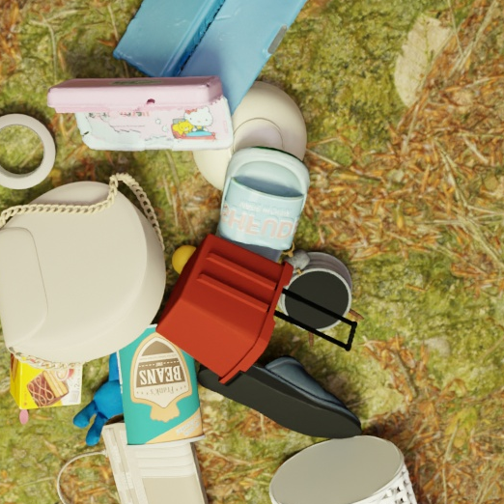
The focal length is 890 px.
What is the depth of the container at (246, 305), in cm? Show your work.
Edges: (207, 235), (349, 350)
Physical span ≈ 21.7 cm
Span in the image = √((349 - 207)² + (350 - 235)²) = 183 px
Depth = focal length × physical span / span in the image = 890 × 21.7 / 183 = 105.5 cm
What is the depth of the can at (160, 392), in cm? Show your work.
Edges: (153, 325), (153, 443)
Physical span ≈ 14.7 cm
Span in the image = 443 - 325 = 118 px
Depth = focal length × physical span / span in the image = 890 × 14.7 / 118 = 110.9 cm
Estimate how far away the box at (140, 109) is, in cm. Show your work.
Edges: (49, 107), (228, 103)
Physical span ≈ 21.1 cm
Span in the image = √((228 - 49)² + (107 - 103)²) = 179 px
Depth = focal length × physical span / span in the image = 890 × 21.1 / 179 = 104.9 cm
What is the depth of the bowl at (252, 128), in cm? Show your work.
Edges: (292, 97), (213, 186)
Physical span ≈ 14.9 cm
Span in the image = √((292 - 213)² + (186 - 97)²) = 119 px
Depth = focal length × physical span / span in the image = 890 × 14.9 / 119 = 111.4 cm
